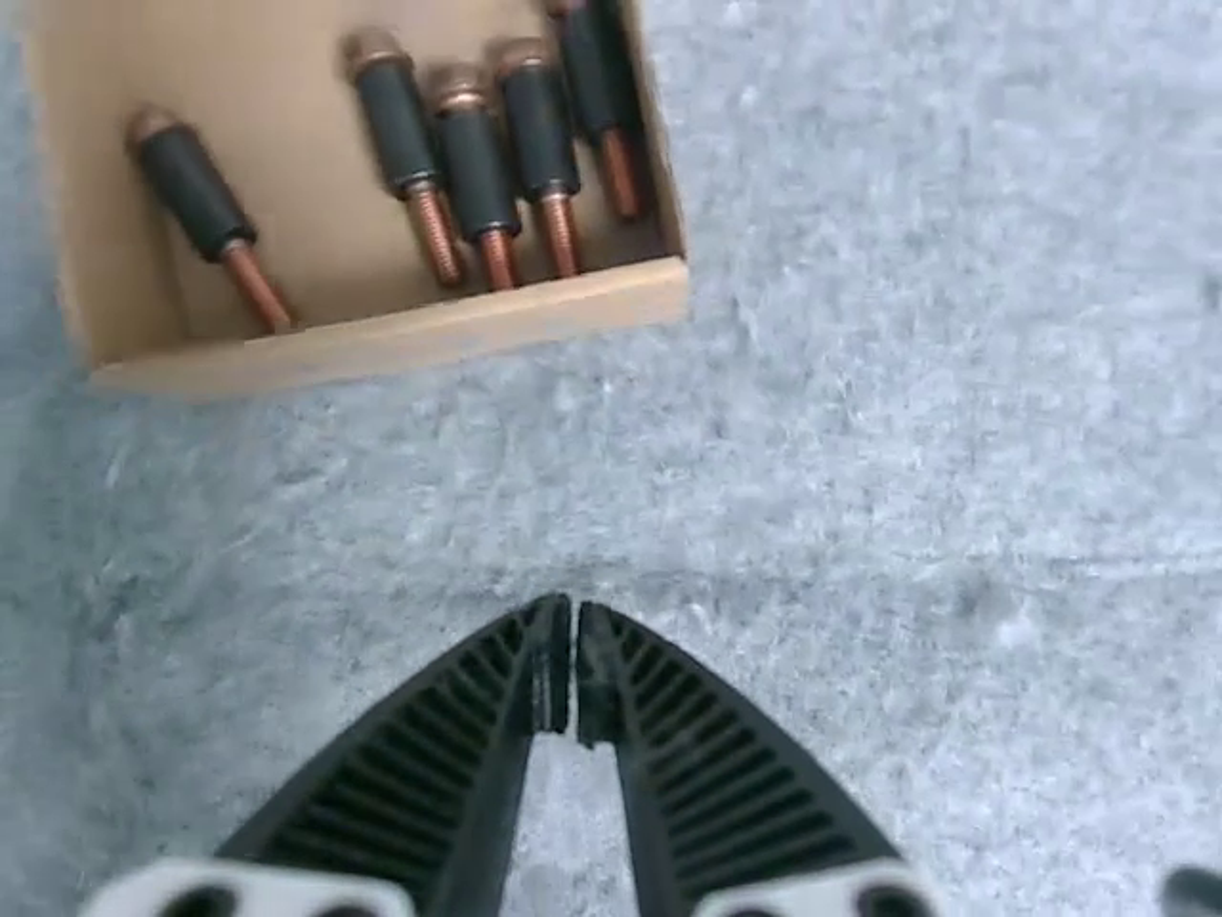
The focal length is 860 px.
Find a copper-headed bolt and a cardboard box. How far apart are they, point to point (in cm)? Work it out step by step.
Copper-headed bolt: pixel (379, 67), depth ~ 24.7 cm
Cardboard box: pixel (252, 71), depth ~ 26.4 cm
Offset across the image ~ 4.4 cm
Depth offset = 26.4 - 24.7 = 1.7 cm
Straight-line distance = sqrt(offset across the image**2 + depth offset**2) = sqrt(4.4**2 + 1.7**2) = 4.7 cm
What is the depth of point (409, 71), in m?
0.25
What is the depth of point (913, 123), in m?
0.26
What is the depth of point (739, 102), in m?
0.26
